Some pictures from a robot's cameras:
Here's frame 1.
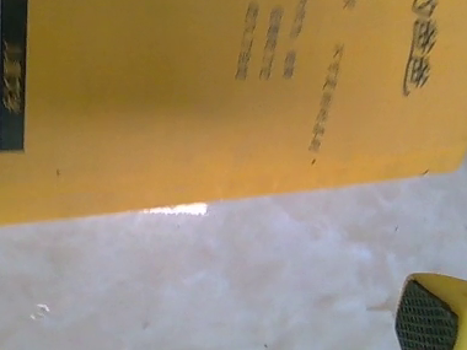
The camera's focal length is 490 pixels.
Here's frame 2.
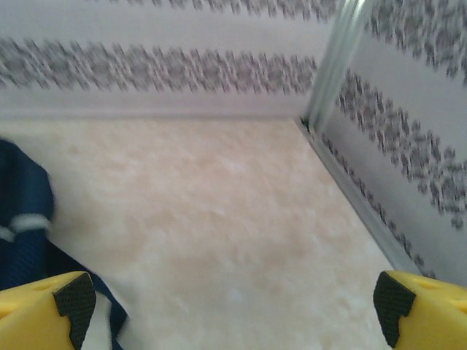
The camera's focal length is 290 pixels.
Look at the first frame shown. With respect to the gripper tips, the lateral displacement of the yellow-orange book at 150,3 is 5 mm left.
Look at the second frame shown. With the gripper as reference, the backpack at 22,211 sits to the left.
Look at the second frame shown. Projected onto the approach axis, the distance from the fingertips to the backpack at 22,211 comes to 137 mm.
